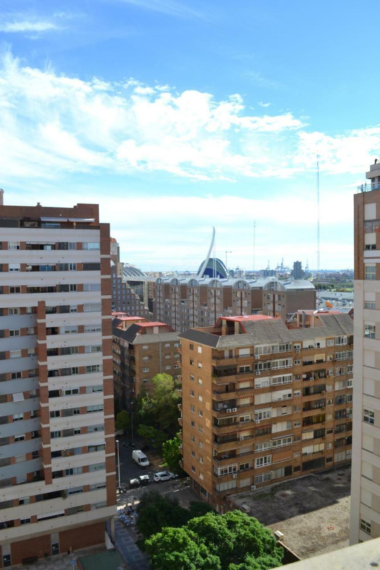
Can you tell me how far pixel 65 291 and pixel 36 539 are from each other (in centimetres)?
2262

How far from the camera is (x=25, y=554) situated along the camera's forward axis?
127 ft

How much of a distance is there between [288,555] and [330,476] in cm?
1547

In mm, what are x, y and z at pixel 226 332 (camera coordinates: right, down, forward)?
(4346, 5576, 50594)

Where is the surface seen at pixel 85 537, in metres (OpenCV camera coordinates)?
(-9.84, 23.86, 40.62)

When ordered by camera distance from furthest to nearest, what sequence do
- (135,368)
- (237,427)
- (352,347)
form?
(135,368) → (352,347) → (237,427)

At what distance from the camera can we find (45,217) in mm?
40094

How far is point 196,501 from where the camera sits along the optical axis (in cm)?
4256

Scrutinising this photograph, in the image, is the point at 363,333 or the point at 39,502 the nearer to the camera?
the point at 363,333

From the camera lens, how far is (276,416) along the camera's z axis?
45.9 m

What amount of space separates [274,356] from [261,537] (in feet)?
63.0

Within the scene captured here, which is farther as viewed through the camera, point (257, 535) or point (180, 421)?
point (180, 421)

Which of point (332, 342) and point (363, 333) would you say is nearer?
point (363, 333)

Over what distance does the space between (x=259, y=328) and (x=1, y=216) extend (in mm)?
27993

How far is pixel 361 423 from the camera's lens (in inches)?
1118

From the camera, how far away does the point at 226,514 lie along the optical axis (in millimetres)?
32188

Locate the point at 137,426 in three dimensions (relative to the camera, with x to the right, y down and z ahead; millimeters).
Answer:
(-8431, 22950, 69625)

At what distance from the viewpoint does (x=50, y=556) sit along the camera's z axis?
39.5 metres

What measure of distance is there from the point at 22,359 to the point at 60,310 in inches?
217

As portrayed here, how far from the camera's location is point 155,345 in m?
71.6

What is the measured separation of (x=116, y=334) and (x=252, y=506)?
43987 mm

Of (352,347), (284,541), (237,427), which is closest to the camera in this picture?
(284,541)

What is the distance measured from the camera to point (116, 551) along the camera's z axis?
126ft
